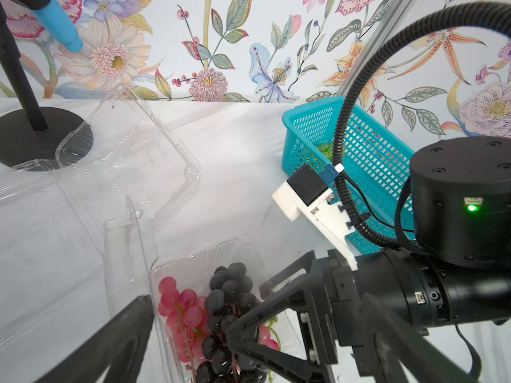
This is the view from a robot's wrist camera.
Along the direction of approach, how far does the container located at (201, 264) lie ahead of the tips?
14.9 centimeters.
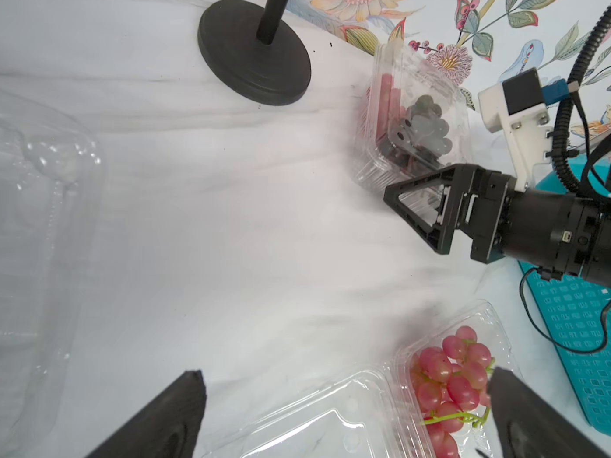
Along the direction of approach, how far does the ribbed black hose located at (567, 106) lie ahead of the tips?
16.2 centimeters.
